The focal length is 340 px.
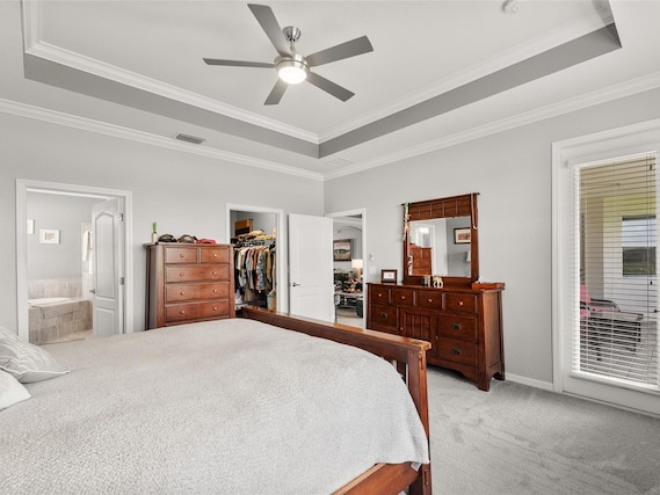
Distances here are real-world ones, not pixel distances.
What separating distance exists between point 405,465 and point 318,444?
66 centimetres

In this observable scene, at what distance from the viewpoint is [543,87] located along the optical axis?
285cm

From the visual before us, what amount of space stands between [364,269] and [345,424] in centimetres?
360

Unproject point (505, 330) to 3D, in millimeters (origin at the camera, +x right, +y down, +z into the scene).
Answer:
(1820, 865, 3549)

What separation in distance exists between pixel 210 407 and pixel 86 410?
41cm

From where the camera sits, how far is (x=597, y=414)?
8.94 feet

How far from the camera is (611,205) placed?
291 centimetres

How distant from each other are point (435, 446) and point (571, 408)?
139cm

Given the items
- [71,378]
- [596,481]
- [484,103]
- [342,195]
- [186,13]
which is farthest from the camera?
[342,195]

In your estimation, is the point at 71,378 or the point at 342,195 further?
the point at 342,195

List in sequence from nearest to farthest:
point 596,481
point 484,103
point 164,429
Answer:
1. point 164,429
2. point 596,481
3. point 484,103

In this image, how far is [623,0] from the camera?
1.95 m

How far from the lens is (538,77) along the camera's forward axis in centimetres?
271

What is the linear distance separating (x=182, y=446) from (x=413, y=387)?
1.16 metres

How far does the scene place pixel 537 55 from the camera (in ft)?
8.74

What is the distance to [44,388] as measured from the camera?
1.41 metres

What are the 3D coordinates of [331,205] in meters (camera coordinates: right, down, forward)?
(0.02, -0.68, 5.59)

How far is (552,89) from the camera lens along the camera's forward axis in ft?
9.49

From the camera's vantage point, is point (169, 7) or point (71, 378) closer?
point (71, 378)

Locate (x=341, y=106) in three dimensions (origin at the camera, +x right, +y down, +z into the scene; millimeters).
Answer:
(128, -1517, 3690)

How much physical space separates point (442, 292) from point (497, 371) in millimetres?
935

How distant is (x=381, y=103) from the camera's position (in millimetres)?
3675

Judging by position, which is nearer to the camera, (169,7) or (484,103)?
(169,7)
